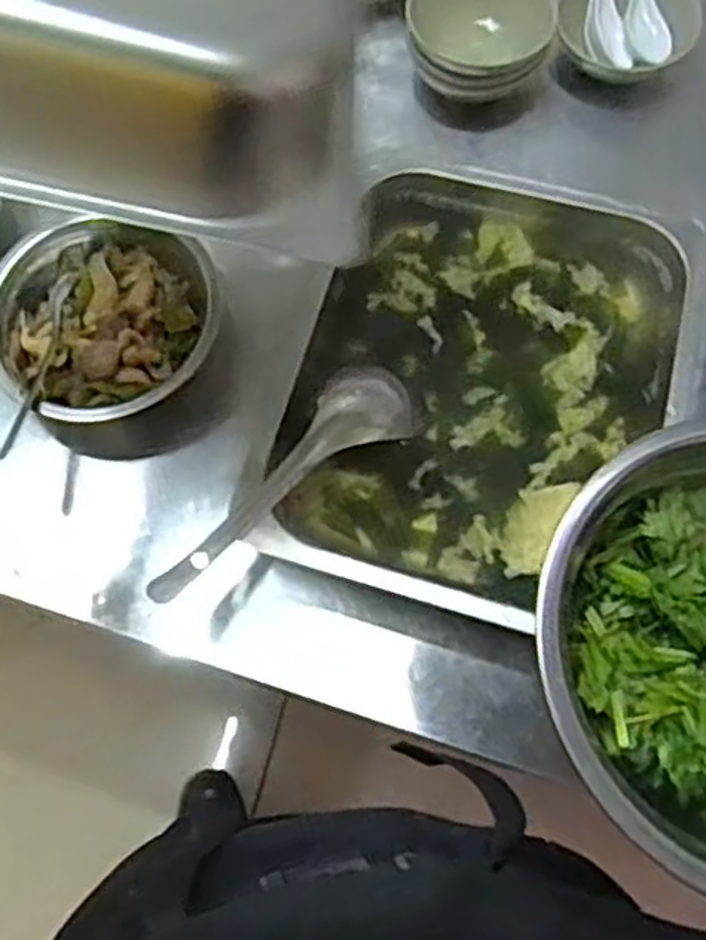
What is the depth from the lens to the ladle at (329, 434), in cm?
60.3
